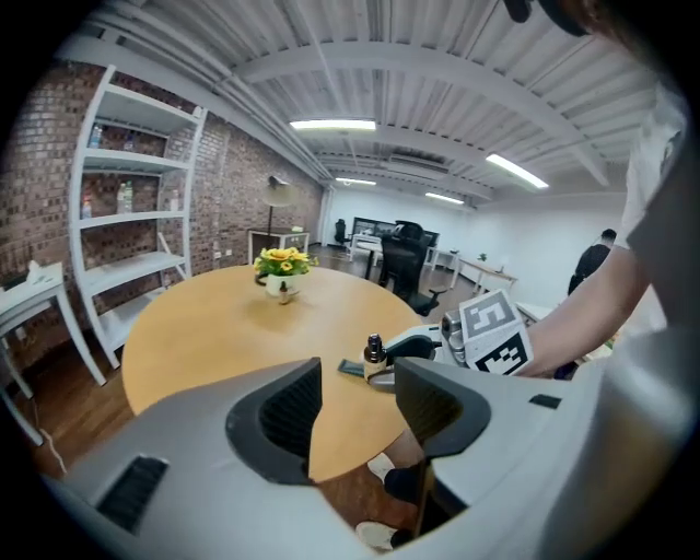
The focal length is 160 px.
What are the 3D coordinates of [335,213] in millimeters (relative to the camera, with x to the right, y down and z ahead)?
(-634, -2139, 5458)

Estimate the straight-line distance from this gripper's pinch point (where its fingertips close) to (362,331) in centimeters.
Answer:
39.8

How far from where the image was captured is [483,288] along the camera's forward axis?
2745mm

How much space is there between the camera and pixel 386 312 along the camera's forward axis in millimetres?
636

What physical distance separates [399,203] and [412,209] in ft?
1.542

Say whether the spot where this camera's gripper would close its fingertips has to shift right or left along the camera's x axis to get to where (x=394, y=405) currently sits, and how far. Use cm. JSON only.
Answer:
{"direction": "right", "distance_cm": 7.1}

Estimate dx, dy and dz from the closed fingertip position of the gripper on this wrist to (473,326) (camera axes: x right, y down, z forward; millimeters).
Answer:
(124, 3, 46)

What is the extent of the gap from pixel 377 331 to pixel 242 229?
3.079 meters

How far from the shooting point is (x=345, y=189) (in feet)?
17.014

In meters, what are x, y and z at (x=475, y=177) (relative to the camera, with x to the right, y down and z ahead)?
(3.339, -2.708, 3.544)

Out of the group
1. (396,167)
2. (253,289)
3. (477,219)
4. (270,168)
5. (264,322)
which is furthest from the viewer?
(477,219)

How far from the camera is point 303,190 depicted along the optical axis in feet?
14.624

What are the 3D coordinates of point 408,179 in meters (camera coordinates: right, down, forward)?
(1.720, -3.024, 4.636)

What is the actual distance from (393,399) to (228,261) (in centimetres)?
306.5

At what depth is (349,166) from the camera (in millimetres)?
4260

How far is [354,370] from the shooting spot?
32.9 cm

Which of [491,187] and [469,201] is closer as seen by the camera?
[491,187]

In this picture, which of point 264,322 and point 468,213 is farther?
point 468,213

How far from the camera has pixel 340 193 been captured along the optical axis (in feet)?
17.172

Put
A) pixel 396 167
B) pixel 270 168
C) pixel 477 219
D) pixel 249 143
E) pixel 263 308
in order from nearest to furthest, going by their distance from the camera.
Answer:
pixel 263 308
pixel 249 143
pixel 270 168
pixel 396 167
pixel 477 219

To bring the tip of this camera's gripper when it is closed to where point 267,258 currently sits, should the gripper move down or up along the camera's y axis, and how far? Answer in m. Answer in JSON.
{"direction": "up", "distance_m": 0.117}

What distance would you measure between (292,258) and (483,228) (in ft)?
19.171

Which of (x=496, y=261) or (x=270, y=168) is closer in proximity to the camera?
(x=270, y=168)

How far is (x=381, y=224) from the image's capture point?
5334 mm

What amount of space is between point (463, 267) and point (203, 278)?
6.467 metres

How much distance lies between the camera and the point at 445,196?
462.6 centimetres

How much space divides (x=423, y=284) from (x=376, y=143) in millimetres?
3479
